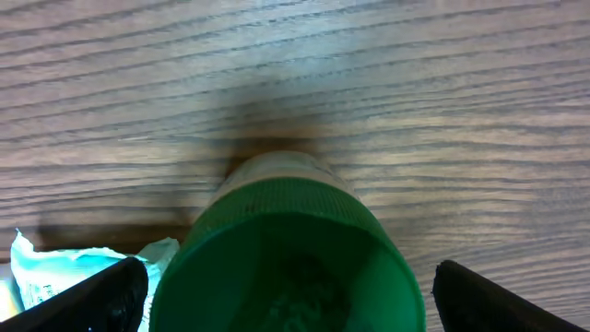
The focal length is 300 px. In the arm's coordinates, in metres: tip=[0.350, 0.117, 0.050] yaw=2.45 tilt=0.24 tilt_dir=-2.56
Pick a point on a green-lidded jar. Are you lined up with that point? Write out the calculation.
Green-lidded jar: pixel (288, 266)
Where the gripper would land: (284, 212)
Error right in the image ~ -0.003 m
Error up in the image ~ 0.019 m (as if seen from straight overhead; perspective puts the point's pixel below the landing spot)
Image right, in the arm's axes = (cos(yaw), sin(yaw)) = (cos(2.45), sin(2.45)) = (-0.770, 0.638)
Image up, in the arm's axes = (-sin(yaw), cos(yaw)) = (-0.638, -0.770)
Move = error right * image right + error up * image up = -0.003 * (-0.770, 0.638) + 0.019 * (-0.638, -0.770) = (-0.010, -0.017) m
Target = tip + move = (0.350, 0.117) + (-0.010, -0.017) = (0.340, 0.100) m
Length of the move = sqrt((-0.010)**2 + (-0.017)**2) = 0.01972 m
Lined up (within 0.02 m)? 0.01972 < 0.02, so yes
